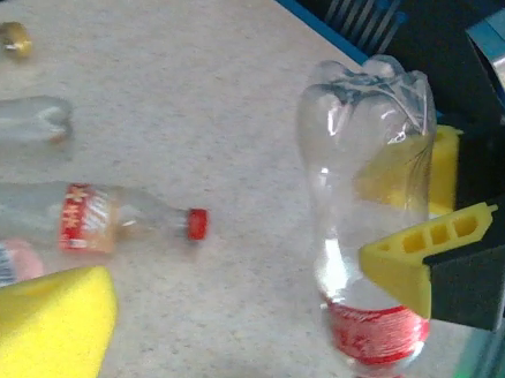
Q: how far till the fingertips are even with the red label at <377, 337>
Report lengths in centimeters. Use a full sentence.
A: In the pointing direction, the distance still to close between the jaws and the red label at <377, 337> is 9.3 cm.
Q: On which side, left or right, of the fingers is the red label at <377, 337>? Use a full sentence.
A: Relative to the end effector, the red label at <377, 337> falls on the right.
